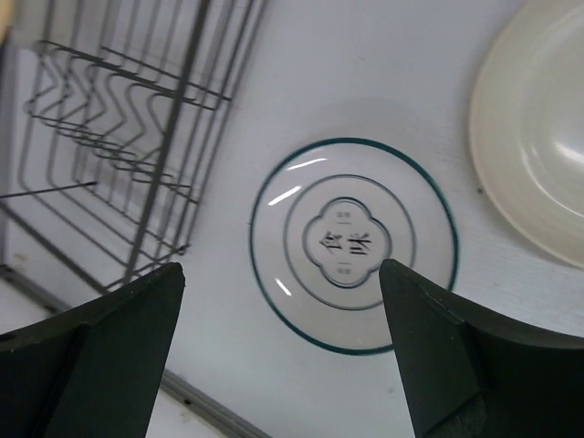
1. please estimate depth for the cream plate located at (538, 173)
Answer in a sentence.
Along the camera's viewing axis, the cream plate located at (538, 173) is 25.2 centimetres out.
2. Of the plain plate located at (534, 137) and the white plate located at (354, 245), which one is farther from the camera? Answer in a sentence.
Checking the white plate located at (354, 245) against the plain plate located at (534, 137), the farther from the camera turns out to be the white plate.
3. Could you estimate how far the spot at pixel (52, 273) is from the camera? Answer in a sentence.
The depth of the spot at pixel (52, 273) is 54.3 centimetres.
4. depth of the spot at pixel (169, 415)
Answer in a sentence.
The spot at pixel (169, 415) sits 45.0 centimetres from the camera.
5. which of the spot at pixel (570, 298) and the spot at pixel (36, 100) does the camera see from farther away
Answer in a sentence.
Of the two, the spot at pixel (570, 298) and the spot at pixel (36, 100), the farther is the spot at pixel (36, 100).
